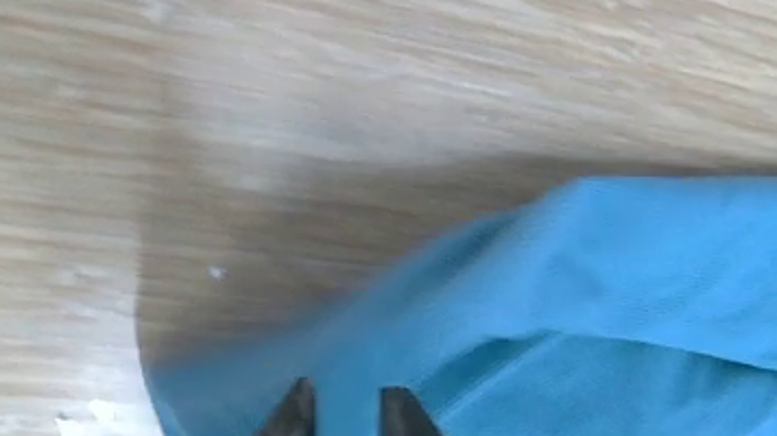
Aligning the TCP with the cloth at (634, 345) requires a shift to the right.
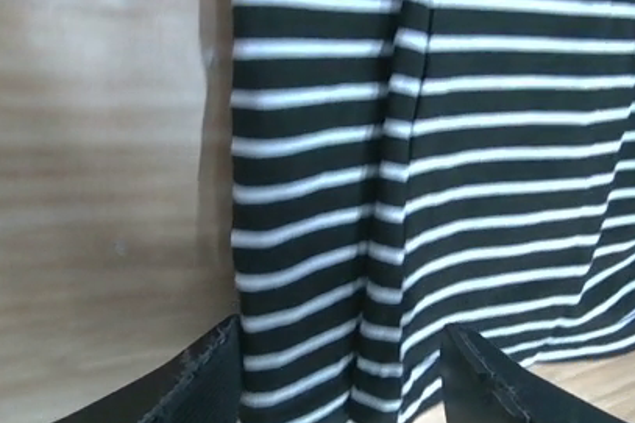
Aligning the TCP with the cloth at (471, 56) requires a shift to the right.
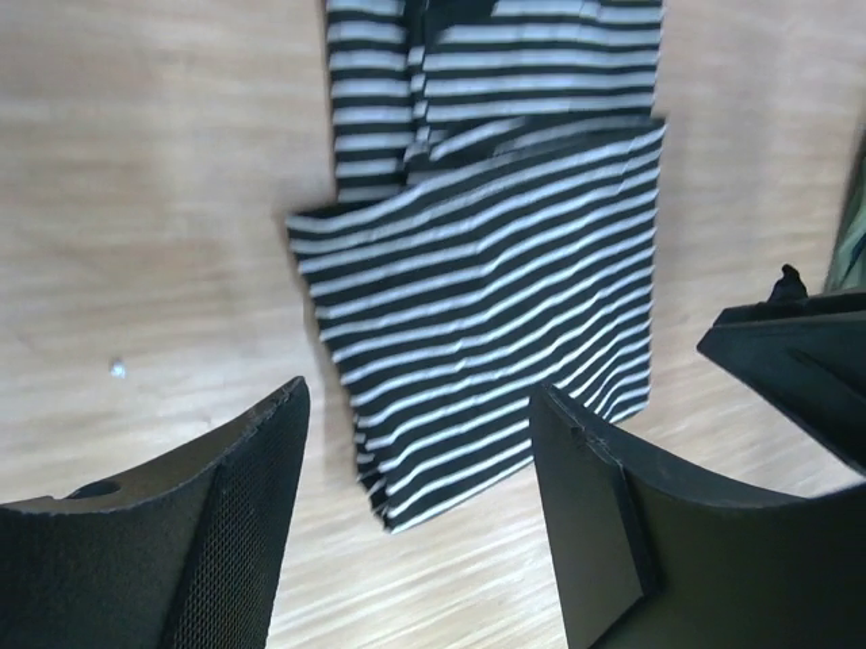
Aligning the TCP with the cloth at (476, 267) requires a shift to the right.
